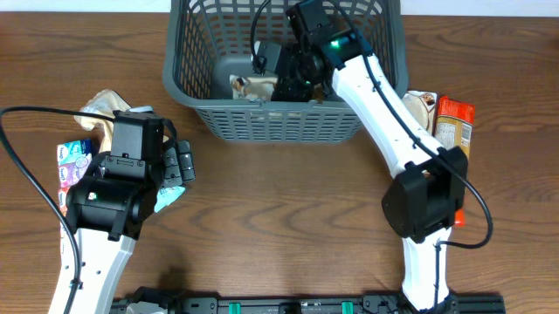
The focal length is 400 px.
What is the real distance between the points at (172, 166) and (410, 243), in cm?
37.6
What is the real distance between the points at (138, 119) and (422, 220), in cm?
38.6
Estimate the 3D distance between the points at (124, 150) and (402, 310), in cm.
54.4
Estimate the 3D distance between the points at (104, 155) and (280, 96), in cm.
32.5
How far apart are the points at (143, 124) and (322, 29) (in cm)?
31.8
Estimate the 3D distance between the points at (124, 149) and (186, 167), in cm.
16.7
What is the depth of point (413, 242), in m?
0.566
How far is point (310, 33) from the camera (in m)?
0.625
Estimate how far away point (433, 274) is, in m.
0.619
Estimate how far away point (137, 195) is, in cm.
45.8
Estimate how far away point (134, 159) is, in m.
0.490
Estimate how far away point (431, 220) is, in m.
0.535
